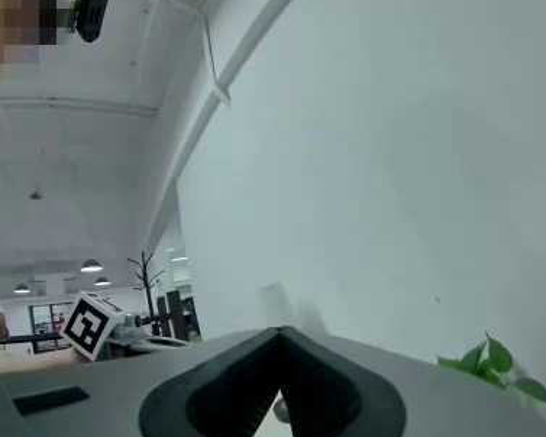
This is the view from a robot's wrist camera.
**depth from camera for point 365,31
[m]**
0.445 m

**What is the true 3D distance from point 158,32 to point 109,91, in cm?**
97.8 cm

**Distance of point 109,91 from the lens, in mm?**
1969 mm

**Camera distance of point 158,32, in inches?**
59.1 in

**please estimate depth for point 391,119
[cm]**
42.7 cm

